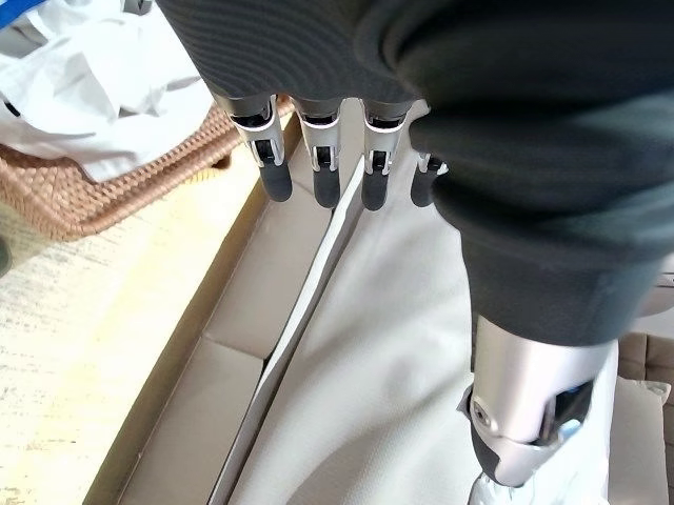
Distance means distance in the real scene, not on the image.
line length pixel [239, 27] to pixel [82, 268] = 499 mm
Distance (pixel [638, 211], pixel [95, 225]) = 383 mm
Euclidean distance pixel [35, 425] to pixel [121, 153] = 356 mm
